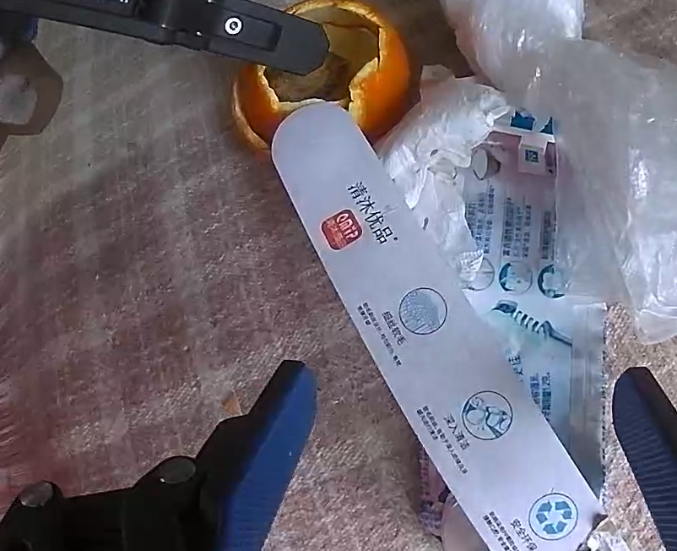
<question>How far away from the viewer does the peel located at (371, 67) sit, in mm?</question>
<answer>Roughly 148 millimeters</answer>
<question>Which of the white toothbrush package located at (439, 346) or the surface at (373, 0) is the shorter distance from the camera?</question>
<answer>The white toothbrush package located at (439, 346)</answer>
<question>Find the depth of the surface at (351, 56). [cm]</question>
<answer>Roughly 15.9 centimeters</answer>
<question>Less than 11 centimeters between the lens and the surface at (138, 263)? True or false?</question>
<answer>False</answer>
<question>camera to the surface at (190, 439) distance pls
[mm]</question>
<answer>Roughly 168 millimeters</answer>
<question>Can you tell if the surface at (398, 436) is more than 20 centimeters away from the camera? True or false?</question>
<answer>False</answer>
